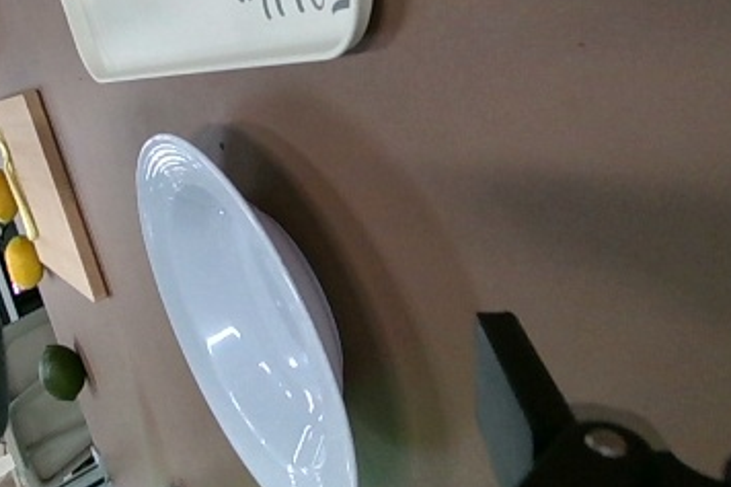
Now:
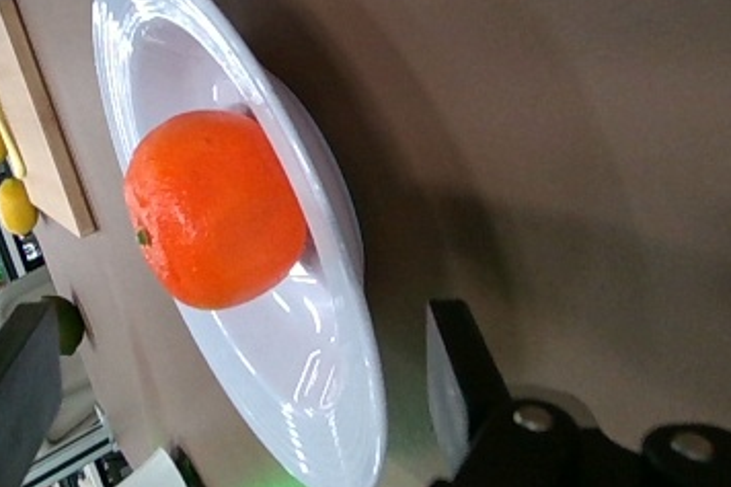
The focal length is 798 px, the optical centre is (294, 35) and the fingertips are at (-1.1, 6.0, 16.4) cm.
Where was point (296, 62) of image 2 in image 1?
[295, 221]
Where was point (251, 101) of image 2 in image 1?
[260, 245]
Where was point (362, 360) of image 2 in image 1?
[341, 439]
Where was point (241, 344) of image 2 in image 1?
[244, 406]
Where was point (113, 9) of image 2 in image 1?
[157, 169]
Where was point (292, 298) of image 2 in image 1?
[289, 380]
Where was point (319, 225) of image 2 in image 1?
[311, 333]
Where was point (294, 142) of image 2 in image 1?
[293, 281]
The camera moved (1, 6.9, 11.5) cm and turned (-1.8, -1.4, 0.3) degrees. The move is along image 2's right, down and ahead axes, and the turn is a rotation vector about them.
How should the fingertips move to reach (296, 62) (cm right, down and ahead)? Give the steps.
Match in image 1: (295, 221)
Lens distortion: small
With the camera's turn undone = (295, 221) rotated by (1.8, 1.4, -0.3) degrees = (315, 195)
Disparity in y = 195 - 62 = 133 px
Pixels from centre = 195 - 35 = 160 px
Depth = (focal length * move down - pixels from centre * move ahead) / disparity = (798 * 6.9 - 160 * 11.5) / 133 = (5506.2 - 1840) / 133 = 3666.2 / 133 = 27.6 cm
Right of the camera = (x - centre x) * depth / focal length = (296 - 294) * 27.6 / 798 = 0.1 cm
Down from the camera = (y - centre y) * depth / focal length = (62 - 35) * 27.6 / 798 = 0.9 cm
Offset = (right, down, depth) - fingertips = (0.1, 0.9, 27.6) - (-1.1, 6.0, 16.4) = (1.2, -5.1, 11.2) cm
Between the fingers? no
